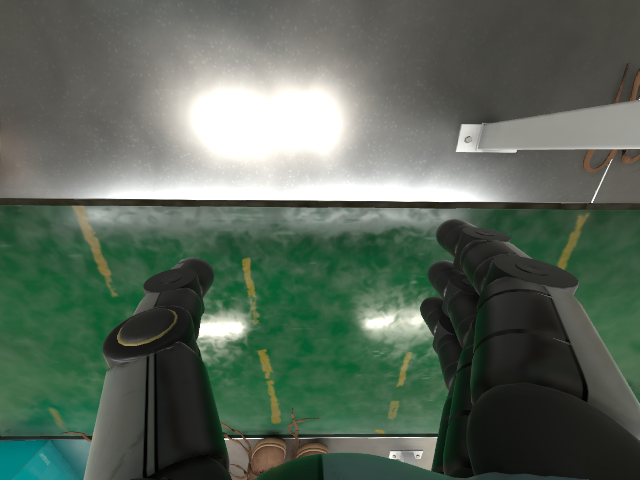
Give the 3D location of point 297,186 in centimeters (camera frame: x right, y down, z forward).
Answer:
(-3.8, -9.0, 37.8)

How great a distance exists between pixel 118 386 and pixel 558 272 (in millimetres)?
148

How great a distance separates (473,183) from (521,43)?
7.49 inches

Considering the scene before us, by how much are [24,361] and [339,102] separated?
899mm

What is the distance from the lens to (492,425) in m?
0.039

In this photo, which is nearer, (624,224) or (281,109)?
(281,109)

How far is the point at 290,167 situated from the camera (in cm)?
36.7

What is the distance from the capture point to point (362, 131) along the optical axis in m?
0.348

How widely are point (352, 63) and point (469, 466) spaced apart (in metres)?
0.401

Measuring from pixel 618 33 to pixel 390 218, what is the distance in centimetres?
38.5

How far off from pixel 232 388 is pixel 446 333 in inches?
24.37

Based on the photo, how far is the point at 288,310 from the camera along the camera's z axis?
0.483 m

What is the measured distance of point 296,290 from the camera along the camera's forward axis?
464 mm

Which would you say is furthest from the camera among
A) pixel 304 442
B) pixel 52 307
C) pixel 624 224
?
pixel 304 442

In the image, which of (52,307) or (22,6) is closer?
(22,6)

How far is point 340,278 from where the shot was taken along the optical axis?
0.455 m

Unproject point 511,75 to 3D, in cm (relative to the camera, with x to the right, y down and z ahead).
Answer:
(27.6, -23.7, 32.3)

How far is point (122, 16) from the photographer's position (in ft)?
0.966

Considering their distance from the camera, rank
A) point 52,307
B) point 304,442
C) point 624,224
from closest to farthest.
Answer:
point 624,224 < point 52,307 < point 304,442

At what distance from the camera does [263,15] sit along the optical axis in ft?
0.970

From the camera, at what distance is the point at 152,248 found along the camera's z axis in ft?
1.397

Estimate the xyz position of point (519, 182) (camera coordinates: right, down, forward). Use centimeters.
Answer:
(33.8, -9.7, 38.0)

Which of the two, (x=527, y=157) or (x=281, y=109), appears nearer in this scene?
(x=281, y=109)
